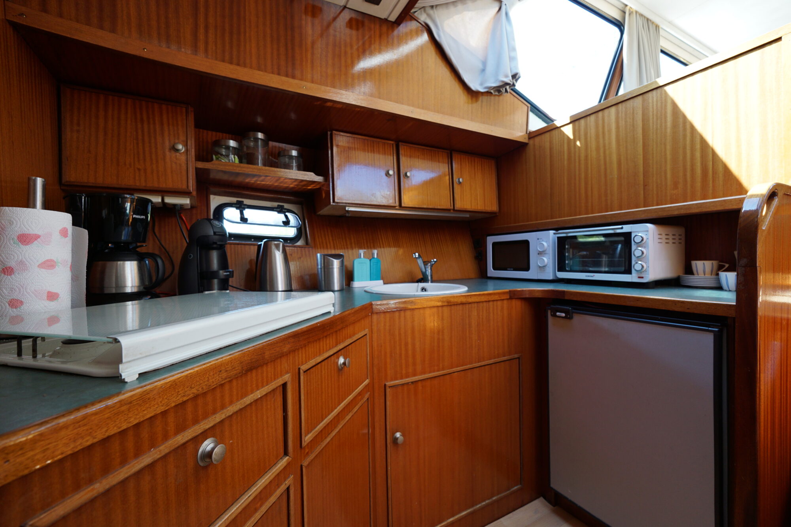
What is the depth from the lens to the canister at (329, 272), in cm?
154.5
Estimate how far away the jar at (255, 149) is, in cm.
156.4
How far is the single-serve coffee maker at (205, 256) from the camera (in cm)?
115.0
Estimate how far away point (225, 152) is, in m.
1.447
